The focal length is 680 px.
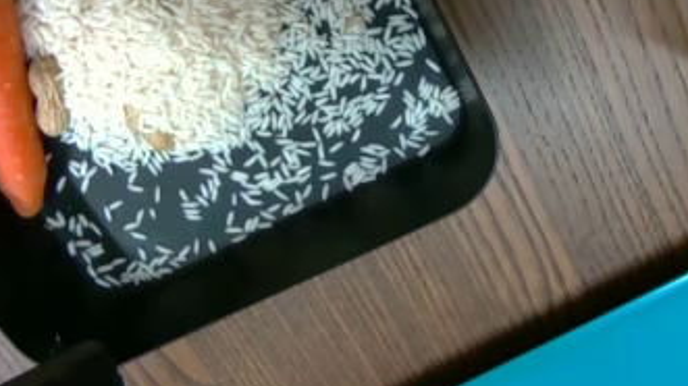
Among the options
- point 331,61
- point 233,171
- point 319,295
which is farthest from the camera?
point 319,295

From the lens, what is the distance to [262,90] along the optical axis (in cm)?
25.3

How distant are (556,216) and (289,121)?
4.39 inches

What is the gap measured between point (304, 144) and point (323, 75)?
0.03m

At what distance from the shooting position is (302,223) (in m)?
0.27

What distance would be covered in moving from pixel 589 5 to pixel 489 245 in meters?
0.10

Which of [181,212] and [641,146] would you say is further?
[181,212]

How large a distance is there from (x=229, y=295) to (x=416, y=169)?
8.6 centimetres

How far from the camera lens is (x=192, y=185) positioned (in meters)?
0.27

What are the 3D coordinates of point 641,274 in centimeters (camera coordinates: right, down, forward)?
(12.5, 3.5, 27.2)

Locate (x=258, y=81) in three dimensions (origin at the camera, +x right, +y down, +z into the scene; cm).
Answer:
(-3.0, -4.0, 24.9)

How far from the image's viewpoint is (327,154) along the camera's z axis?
261mm

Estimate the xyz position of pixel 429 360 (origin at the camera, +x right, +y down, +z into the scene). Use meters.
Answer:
(0.038, 0.073, 0.298)

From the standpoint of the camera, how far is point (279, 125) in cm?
25.8

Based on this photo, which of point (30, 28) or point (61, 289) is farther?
point (61, 289)

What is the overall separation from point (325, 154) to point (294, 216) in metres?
0.03

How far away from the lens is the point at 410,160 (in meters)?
0.26

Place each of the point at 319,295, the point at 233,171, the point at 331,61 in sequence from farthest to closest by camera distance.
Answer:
the point at 319,295 → the point at 233,171 → the point at 331,61

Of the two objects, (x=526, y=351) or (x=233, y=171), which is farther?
(x=526, y=351)

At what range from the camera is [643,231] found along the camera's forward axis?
26.4 cm

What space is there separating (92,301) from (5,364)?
60 millimetres

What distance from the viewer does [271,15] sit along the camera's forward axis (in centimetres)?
23.8

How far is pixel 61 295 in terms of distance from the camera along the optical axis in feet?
0.94
